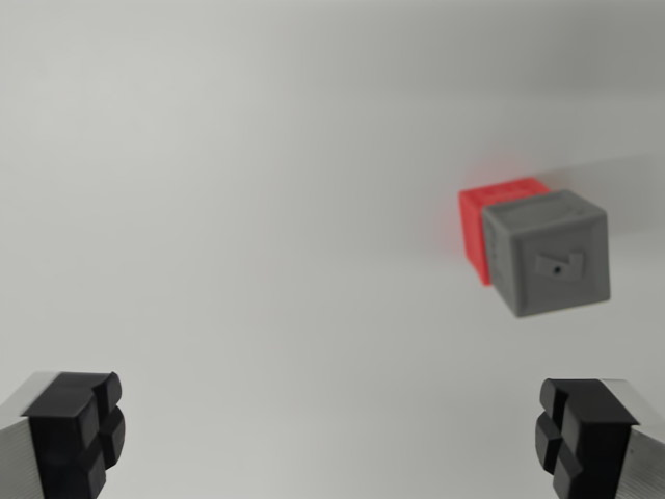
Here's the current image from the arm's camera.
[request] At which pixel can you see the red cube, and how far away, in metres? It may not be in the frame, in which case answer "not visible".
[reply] x=475, y=226, 0.360 metres
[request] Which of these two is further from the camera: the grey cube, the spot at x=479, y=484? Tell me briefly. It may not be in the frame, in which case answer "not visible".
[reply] the spot at x=479, y=484
